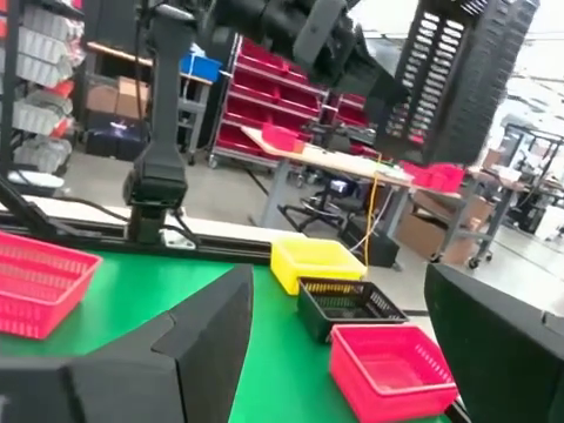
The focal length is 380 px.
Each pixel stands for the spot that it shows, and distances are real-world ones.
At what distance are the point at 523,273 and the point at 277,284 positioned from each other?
3901 millimetres

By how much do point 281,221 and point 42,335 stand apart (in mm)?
2907

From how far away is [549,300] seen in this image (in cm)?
316.9

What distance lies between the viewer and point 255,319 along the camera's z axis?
21.49 inches

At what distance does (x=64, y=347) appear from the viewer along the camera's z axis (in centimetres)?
40.2

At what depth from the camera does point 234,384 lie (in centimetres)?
8.7

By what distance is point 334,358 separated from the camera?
0.460m

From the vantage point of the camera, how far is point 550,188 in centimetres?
416.7

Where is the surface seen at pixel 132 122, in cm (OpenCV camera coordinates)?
(-138.4, -82.5, 360.9)

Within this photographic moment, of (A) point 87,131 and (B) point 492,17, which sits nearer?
(B) point 492,17

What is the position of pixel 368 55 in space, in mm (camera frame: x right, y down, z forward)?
(79, -141, 341)

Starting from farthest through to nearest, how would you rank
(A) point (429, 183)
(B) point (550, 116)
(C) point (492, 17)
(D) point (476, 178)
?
(B) point (550, 116) → (D) point (476, 178) → (A) point (429, 183) → (C) point (492, 17)

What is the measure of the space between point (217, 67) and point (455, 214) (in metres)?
2.708

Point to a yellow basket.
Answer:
[307, 261]

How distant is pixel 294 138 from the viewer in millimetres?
2437

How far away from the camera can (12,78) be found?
2.049 m

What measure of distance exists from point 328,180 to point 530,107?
2.673m

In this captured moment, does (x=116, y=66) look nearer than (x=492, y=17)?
No
